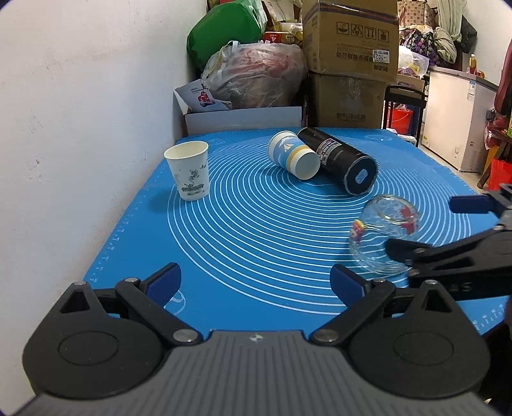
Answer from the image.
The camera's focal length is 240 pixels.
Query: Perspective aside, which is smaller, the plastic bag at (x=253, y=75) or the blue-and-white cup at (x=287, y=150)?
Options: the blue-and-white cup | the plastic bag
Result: the blue-and-white cup
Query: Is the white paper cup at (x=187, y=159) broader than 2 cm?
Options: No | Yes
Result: Yes
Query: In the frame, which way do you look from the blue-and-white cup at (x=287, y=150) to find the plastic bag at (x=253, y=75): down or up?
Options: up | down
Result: up
